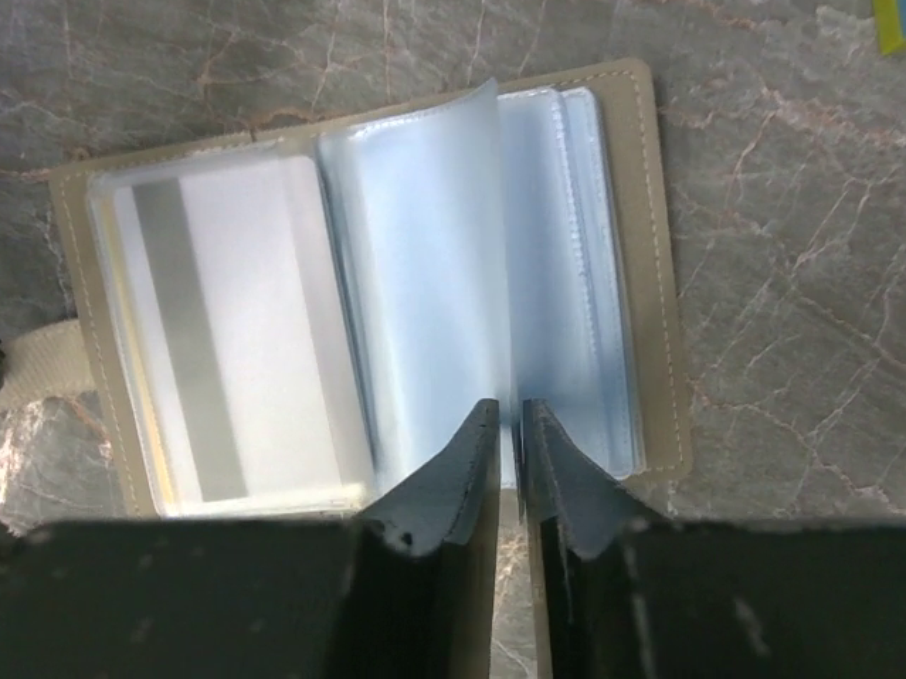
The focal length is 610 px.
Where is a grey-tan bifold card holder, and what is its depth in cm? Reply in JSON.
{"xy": [359, 271], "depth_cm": 15.8}
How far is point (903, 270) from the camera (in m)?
0.149
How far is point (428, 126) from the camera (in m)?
0.154
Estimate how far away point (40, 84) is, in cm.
16.6
